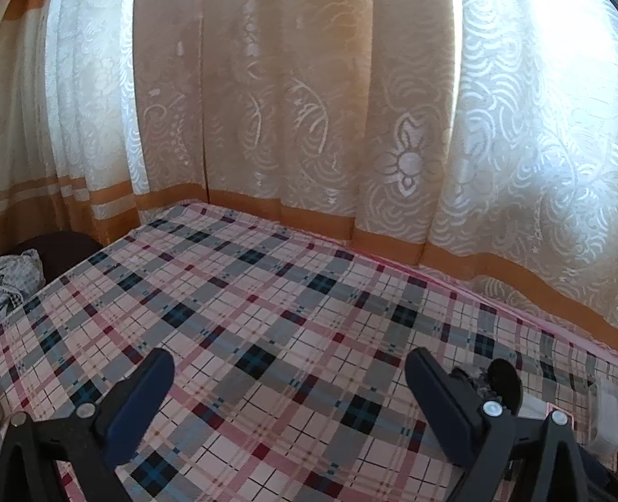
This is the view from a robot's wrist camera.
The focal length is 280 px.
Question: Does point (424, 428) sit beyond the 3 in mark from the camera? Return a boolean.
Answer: true

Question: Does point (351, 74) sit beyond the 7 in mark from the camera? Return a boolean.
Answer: true

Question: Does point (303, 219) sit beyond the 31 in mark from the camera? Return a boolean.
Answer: false

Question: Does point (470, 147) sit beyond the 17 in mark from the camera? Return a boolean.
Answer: false

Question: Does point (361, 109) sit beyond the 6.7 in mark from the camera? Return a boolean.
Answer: true

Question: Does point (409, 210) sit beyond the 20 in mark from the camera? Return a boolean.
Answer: false

